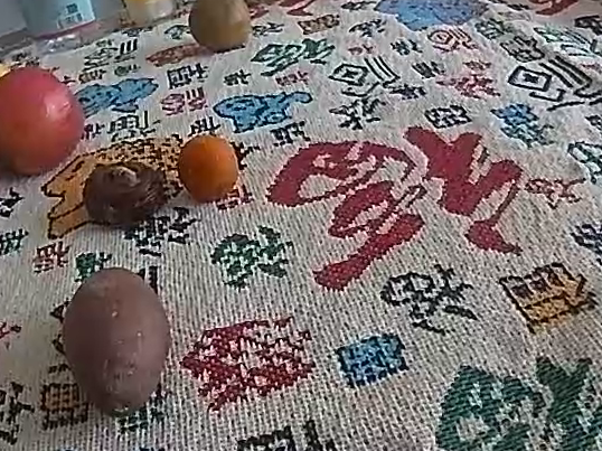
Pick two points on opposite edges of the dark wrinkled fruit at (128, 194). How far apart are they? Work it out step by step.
Physical size ≈ 4.3 cm
Opposite edges: (84, 197), (169, 192)
Apparent size = sqrt((169 - 84)^2 + (197 - 192)^2) = 85 px
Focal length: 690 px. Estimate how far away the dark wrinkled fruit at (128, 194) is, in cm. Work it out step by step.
Distance = focal length * physical size / apparent size = 690 * 4.3 / 85 = 34.9 cm
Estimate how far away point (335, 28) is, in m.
0.50
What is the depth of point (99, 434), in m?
0.24
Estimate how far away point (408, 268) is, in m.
0.27
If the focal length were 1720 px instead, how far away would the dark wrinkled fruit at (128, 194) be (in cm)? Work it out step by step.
Distance = focal length * physical size / apparent size = 1720 * 4.3 / 85 = 87.0 cm
